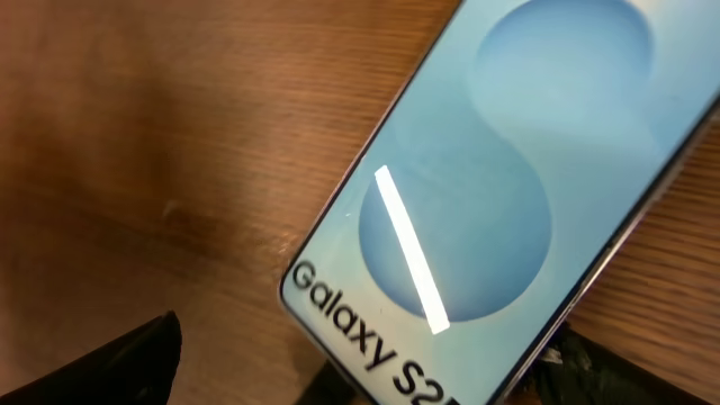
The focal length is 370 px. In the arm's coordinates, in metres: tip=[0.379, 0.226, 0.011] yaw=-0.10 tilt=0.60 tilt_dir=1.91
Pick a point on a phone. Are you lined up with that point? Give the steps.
Phone: at (519, 161)
Where the gripper would land if lowered vertically: (366, 326)
Gap right in the picture ~ 0.043 m
Gap up in the picture ~ 0.045 m
Picture right, in the arm's axes = (cos(yaw), sin(yaw)) = (cos(-0.10), sin(-0.10)) = (0.995, -0.100)
Picture up, in the arm's axes = (-sin(yaw), cos(yaw)) = (0.100, 0.995)
Move = gap right * picture right + gap up * picture up = 0.043 * (0.995, -0.100) + 0.045 * (0.100, 0.995) = (0.047, 0.040) m
New position = tip + move = (0.379, 0.226) + (0.047, 0.040) = (0.426, 0.266) m
Length of the move = sqrt(0.047**2 + 0.040**2) = 0.062 m
Lined up (within 0.02 m)? 0.062 >= 0.02, so no
